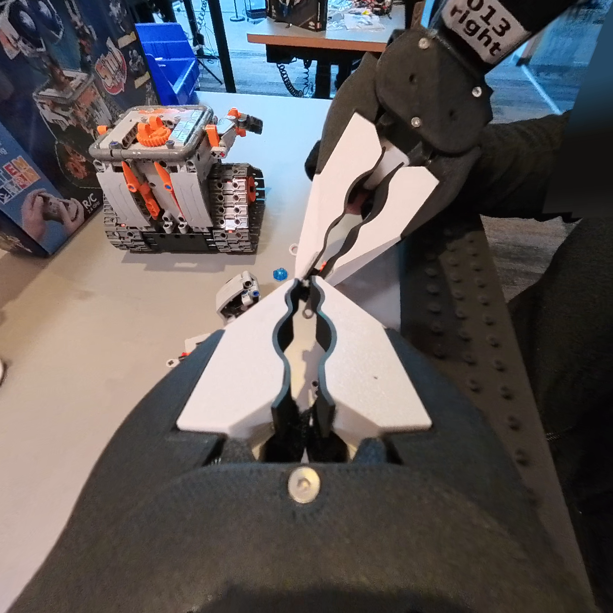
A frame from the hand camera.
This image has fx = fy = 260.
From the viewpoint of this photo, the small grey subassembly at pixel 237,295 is 22 cm away.
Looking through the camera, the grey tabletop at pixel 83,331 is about 25 cm away.
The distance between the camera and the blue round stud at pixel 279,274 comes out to 28 cm.
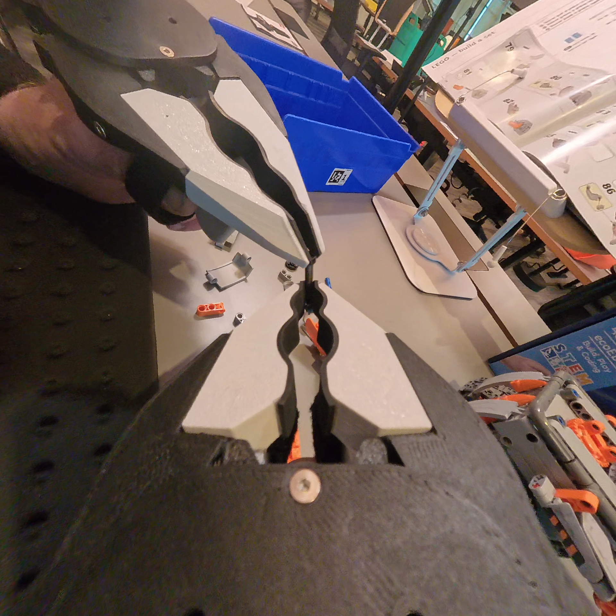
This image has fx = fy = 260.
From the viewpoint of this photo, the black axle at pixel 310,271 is 14 cm away.
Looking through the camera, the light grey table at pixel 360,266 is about 36 cm away.
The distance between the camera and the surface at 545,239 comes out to 135 cm.
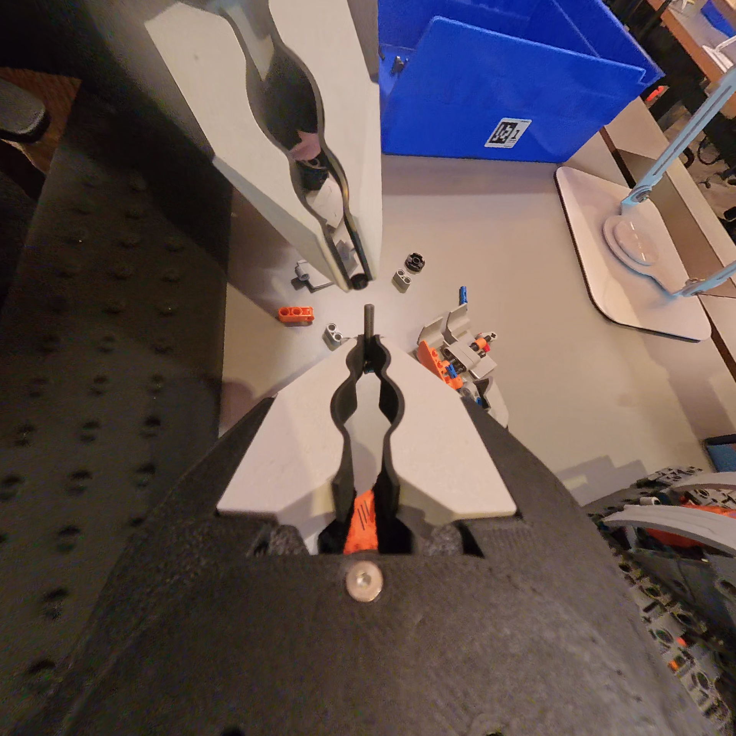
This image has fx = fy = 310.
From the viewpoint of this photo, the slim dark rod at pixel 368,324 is 14 cm away.
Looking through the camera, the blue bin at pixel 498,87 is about 27 cm away.
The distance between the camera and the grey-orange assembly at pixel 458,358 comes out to 22 cm.
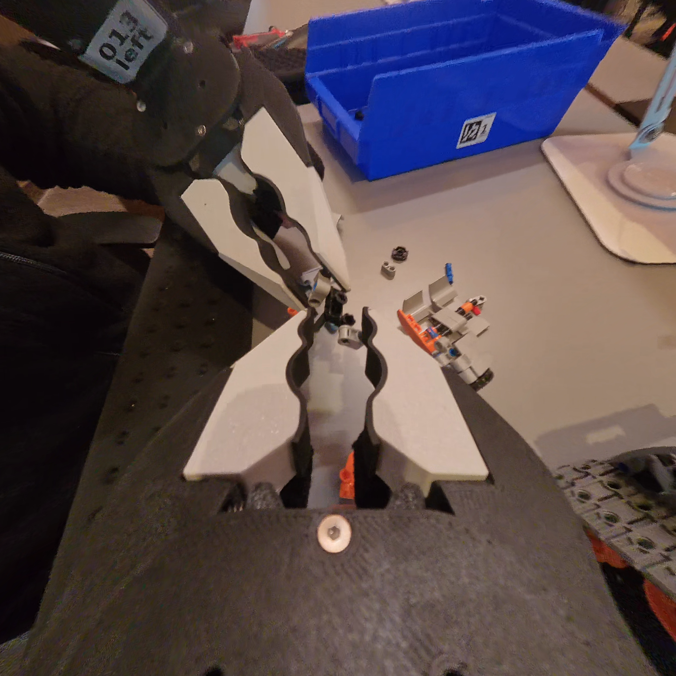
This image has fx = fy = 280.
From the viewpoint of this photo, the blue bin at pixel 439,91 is 28 cm away.
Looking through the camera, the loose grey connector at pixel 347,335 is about 14 cm away.
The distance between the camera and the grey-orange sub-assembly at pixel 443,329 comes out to 23 cm.
